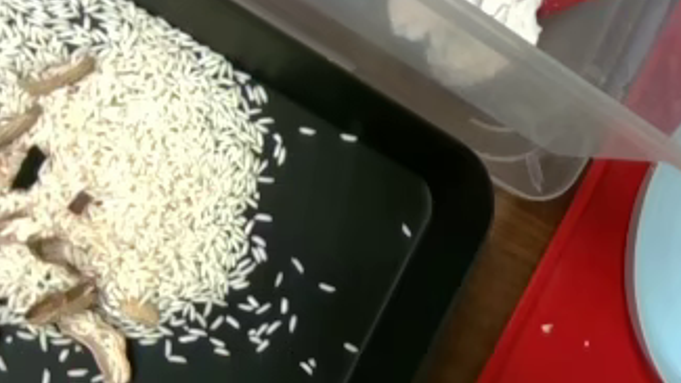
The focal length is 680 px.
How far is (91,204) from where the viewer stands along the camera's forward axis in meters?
0.256

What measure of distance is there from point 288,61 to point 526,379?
0.171 m

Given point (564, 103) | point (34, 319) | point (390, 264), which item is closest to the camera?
point (564, 103)

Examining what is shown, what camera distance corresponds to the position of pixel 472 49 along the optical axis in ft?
0.684

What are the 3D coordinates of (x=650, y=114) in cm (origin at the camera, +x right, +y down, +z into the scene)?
(12.6, -3.2, 26.7)

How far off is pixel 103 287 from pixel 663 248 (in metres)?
0.245

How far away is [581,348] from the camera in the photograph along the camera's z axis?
0.302m

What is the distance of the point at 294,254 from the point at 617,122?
0.135 m

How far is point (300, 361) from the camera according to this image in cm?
27.5

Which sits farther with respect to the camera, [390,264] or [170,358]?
[390,264]

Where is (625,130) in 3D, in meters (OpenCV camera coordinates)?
(0.085, -0.019, 0.198)

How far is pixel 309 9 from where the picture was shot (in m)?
0.269

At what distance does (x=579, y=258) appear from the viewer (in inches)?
11.91

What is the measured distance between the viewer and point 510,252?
0.298 m

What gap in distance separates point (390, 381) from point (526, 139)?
0.120 meters

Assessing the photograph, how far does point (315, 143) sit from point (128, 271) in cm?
8.5

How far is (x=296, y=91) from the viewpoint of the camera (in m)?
0.271

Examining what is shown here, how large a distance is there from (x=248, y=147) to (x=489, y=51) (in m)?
0.108

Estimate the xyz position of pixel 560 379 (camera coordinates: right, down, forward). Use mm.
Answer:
(102, 87, 299)

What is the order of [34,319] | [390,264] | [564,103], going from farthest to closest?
[390,264], [34,319], [564,103]

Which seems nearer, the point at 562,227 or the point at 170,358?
the point at 170,358

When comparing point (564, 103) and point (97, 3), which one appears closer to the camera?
point (564, 103)

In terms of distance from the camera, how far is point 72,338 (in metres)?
0.256
